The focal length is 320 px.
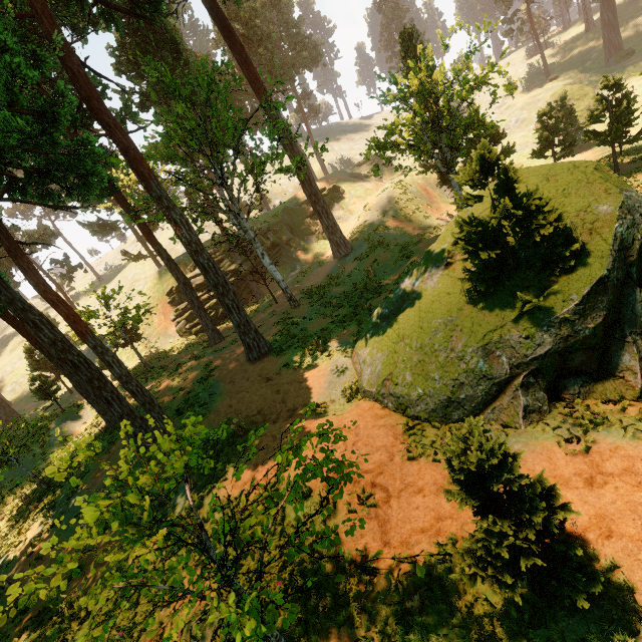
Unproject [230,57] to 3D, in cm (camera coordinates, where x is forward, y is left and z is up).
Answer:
(5050, 1428, 4143)

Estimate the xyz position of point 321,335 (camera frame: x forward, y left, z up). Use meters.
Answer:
(17.98, -0.03, -0.81)

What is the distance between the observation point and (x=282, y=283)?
23891 mm

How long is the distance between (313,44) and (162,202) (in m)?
57.2

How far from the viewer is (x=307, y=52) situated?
172 ft

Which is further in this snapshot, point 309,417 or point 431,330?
point 309,417

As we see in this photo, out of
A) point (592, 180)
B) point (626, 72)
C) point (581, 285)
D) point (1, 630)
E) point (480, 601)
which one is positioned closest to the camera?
point (480, 601)

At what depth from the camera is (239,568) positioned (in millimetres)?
4250

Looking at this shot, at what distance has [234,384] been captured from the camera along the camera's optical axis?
16969 mm

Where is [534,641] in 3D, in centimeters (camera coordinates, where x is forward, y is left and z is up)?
(490, -325, -489)

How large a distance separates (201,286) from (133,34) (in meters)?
22.3

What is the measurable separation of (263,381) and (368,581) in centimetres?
1037

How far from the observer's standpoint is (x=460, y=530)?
686cm

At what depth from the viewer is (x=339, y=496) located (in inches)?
193

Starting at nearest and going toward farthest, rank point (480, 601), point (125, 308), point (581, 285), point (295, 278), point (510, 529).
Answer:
point (510, 529)
point (480, 601)
point (581, 285)
point (125, 308)
point (295, 278)

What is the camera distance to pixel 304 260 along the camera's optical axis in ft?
131

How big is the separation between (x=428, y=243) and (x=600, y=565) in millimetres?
19775

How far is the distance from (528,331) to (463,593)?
236 inches

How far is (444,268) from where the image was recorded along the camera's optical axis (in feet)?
38.8

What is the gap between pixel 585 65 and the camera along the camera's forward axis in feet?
164

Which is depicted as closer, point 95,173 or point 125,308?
point 95,173

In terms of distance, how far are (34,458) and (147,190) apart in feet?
69.0

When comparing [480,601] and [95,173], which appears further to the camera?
[95,173]
